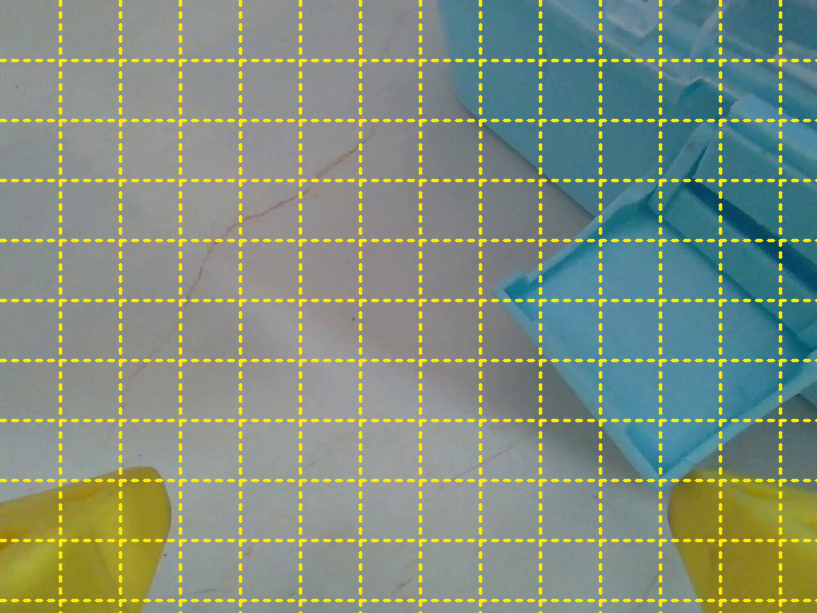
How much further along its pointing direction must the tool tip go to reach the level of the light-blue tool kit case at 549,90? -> 7.1 centimeters
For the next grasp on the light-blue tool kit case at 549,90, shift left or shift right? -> right
